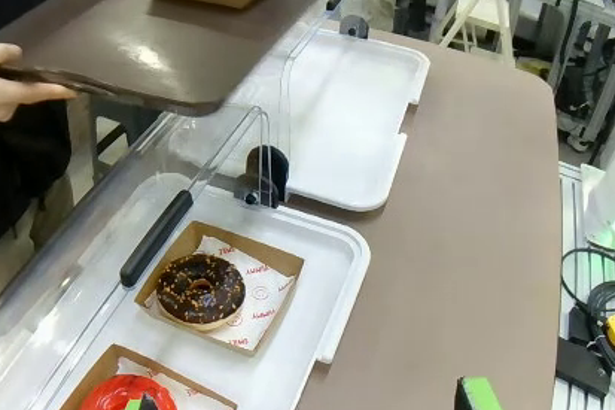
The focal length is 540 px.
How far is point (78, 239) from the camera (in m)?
0.420
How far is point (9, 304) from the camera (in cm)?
37.5
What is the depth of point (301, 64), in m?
0.916
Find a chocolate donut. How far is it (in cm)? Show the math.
Pixel: (203, 292)
Endpoints: (163, 271), (239, 309)
Size in the image = √((239 − 163)² + (309 − 271)²) = 85 px
True size ≈ 9.3 cm
Distance from the camera = focal length × true size ÷ size in the image = 540 × 9.3 ÷ 85 = 59.1 cm
